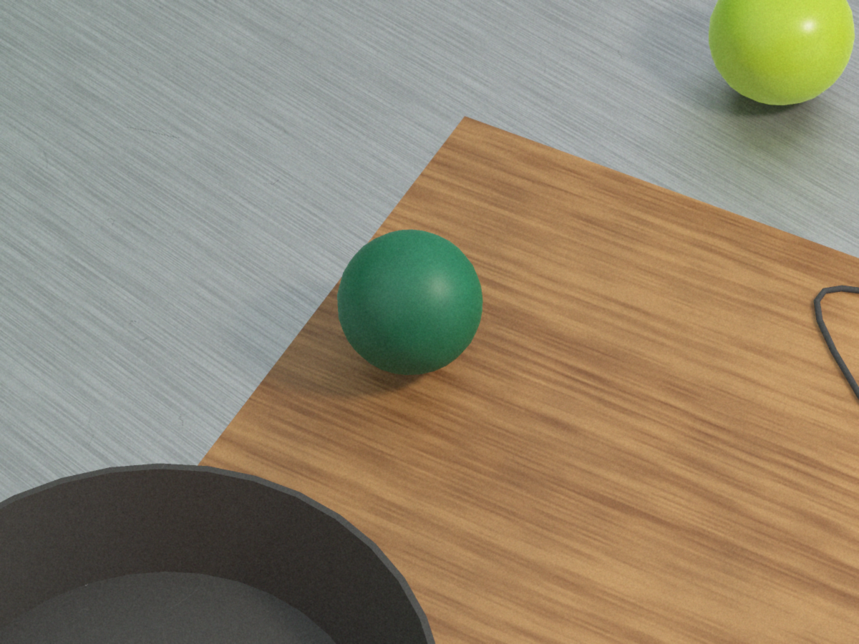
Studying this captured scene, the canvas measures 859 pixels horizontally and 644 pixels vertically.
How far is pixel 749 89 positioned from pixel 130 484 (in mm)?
389

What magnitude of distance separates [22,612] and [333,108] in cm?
33.8

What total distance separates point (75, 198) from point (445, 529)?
27.6cm

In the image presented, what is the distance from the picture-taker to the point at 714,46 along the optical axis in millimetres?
1106

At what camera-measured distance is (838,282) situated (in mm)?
1045

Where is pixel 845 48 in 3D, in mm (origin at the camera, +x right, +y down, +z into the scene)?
(209, -138, 1093)

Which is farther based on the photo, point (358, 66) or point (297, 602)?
point (358, 66)

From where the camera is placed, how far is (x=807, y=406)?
995 mm

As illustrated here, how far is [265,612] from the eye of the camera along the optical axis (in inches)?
36.18

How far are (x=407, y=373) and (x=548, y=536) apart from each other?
0.333ft

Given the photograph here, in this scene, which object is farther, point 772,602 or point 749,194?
point 749,194

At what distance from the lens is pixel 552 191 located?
3.570 ft

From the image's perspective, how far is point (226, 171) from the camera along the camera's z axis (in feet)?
3.611

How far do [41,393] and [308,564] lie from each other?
0.569 ft

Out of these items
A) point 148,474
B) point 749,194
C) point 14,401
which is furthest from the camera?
point 749,194

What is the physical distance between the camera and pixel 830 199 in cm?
108.3

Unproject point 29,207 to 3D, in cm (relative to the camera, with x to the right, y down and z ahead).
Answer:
(-20.0, -5.7, 108.5)

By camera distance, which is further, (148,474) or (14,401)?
(14,401)

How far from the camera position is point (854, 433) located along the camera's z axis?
984mm

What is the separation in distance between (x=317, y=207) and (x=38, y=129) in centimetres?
15.7

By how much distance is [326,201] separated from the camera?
3.562 ft

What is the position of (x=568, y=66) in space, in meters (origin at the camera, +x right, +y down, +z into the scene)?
(0.074, -0.135, 1.150)

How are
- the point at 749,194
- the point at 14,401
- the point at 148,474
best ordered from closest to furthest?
the point at 148,474 < the point at 14,401 < the point at 749,194
